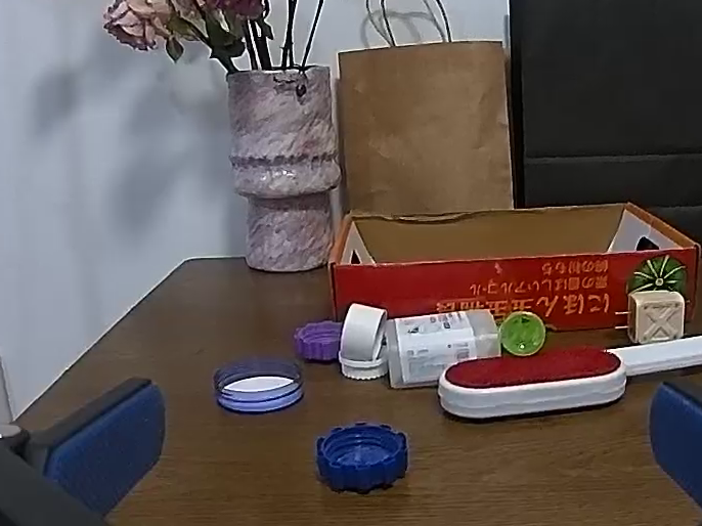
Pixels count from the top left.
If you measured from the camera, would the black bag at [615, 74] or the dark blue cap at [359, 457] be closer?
the dark blue cap
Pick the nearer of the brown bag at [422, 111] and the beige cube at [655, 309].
the beige cube
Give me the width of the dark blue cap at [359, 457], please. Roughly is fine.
5 centimeters
